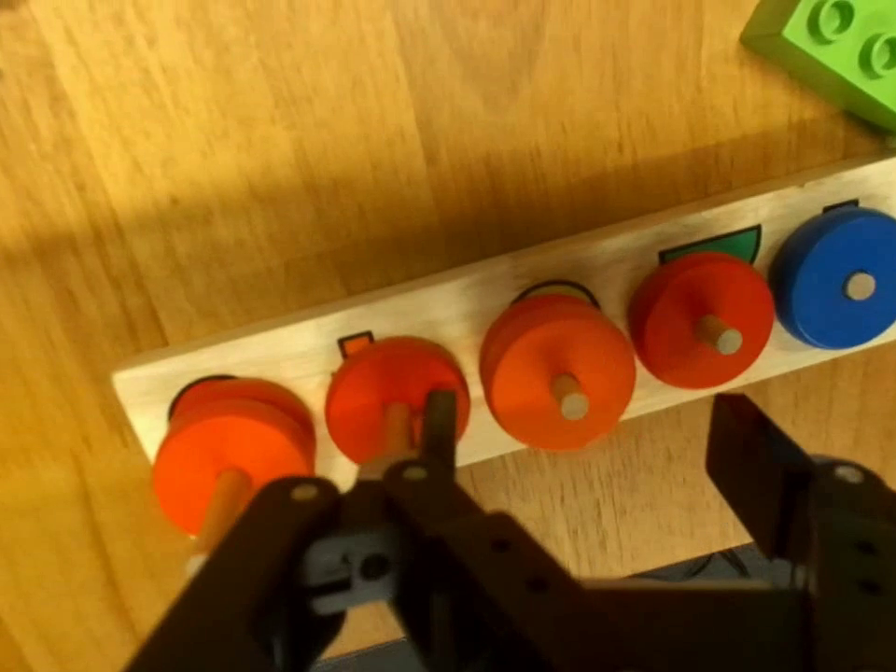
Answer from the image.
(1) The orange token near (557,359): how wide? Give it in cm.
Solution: 3.6cm.
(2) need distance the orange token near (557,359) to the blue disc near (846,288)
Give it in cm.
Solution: 7.4cm.
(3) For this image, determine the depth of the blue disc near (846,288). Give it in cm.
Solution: 16.7cm.
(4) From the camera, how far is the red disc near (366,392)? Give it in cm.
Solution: 16.6cm.
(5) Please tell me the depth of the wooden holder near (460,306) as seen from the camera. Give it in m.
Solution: 0.171m.
